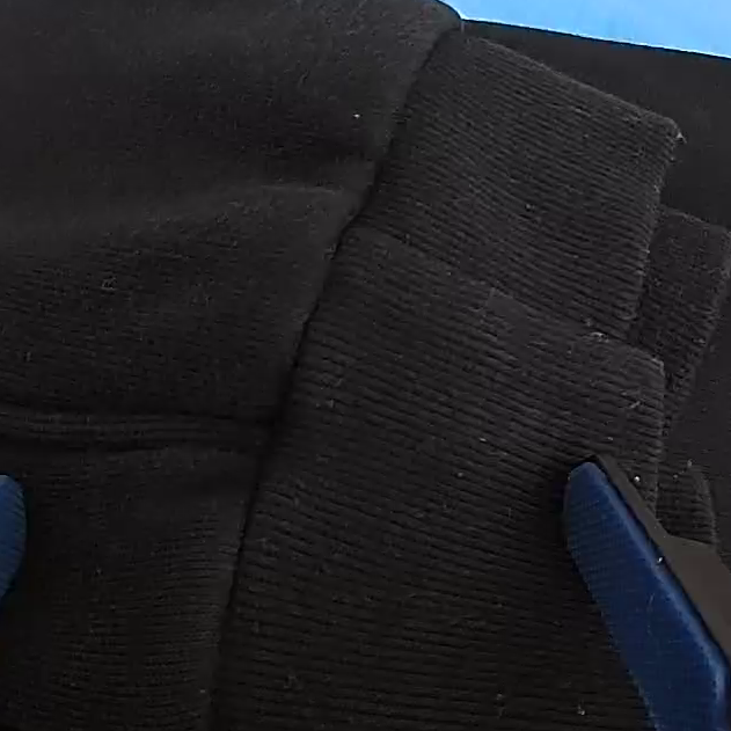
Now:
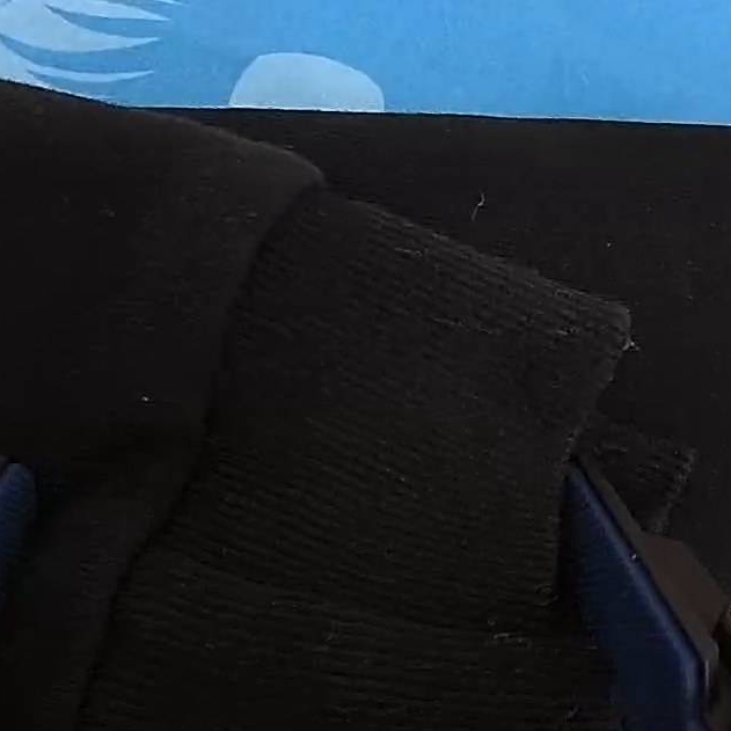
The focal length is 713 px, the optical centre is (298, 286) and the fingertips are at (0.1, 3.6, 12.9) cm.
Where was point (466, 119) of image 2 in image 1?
[548, 34]
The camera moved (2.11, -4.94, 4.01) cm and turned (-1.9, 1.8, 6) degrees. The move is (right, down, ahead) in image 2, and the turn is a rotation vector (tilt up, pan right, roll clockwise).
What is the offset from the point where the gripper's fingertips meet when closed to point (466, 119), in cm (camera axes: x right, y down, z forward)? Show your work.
Match in image 1: (548, 34)
Lens distortion: too large to triangulate
Estimated depth ≈ 14.4 cm
Right of the camera ≈ 3.5 cm
Down from the camera ≈ -3.5 cm
Offset = (right, down, depth) − fingertips = (3.5, -3.5, 14.4) − (0.1, 3.6, 12.9) = (3.4, -7.1, 1.5) cm
Between the fingers? no
